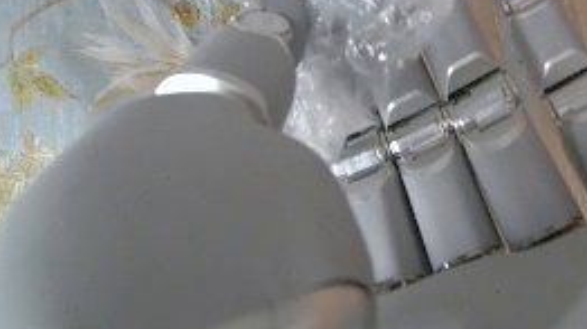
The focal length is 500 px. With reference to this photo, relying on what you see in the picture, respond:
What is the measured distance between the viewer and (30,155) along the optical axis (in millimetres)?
470

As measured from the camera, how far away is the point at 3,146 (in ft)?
1.544

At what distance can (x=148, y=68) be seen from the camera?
1.648 feet

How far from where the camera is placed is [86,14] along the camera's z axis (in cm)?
50.6

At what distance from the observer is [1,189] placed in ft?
1.525

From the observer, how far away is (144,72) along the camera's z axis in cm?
50.0
